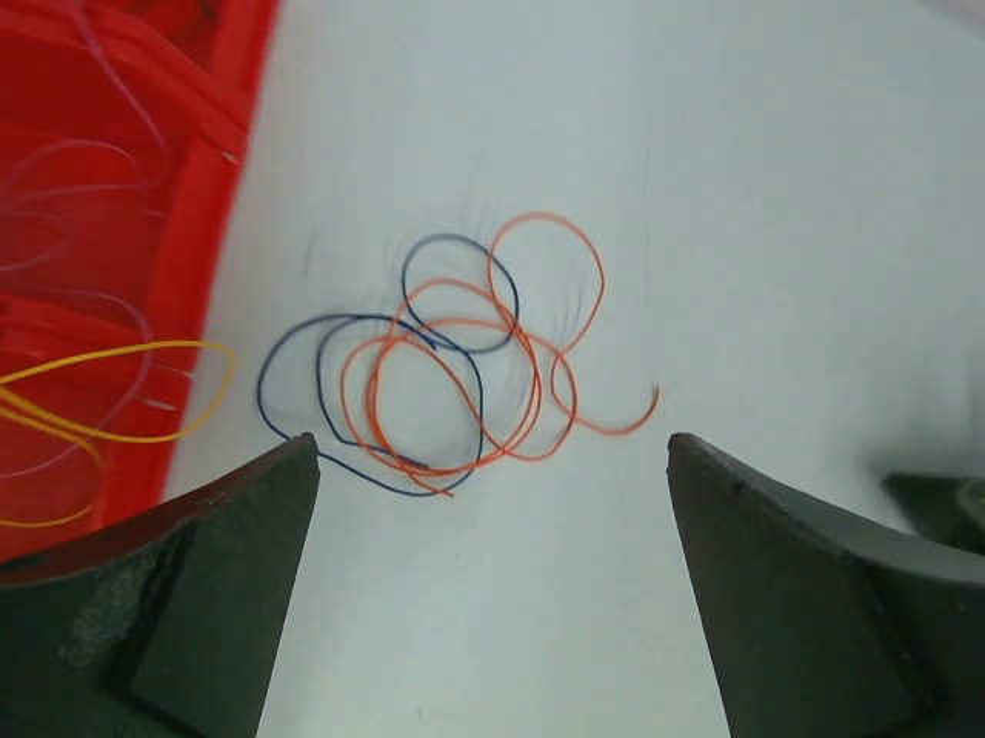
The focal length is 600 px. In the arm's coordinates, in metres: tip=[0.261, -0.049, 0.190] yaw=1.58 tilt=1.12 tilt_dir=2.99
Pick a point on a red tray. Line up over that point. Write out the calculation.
Red tray: at (139, 249)
Spot straight below the gripper: (392, 478)
Gap right in the image ≈ -0.129 m
Gap up in the image ≈ 0.110 m
Image right, in the arm's axes = (cos(yaw), sin(yaw)) = (cos(1.58), sin(1.58)) = (-0.009, 1.000)
Image up, in the arm's axes = (-sin(yaw), cos(yaw)) = (-1.000, -0.009)
Move = gap right × image right + gap up × image up = -0.129 × (-0.009, 1.000) + 0.110 × (-1.000, -0.009) = (-0.109, -0.130) m
Target = tip + move = (0.261, -0.049) + (-0.109, -0.130) = (0.152, -0.179) m
Distance to move = √((-0.109)² + (-0.130)²) = 0.170 m
Already lined up (within 0.02 m)? 0.170 ≥ 0.02, so no
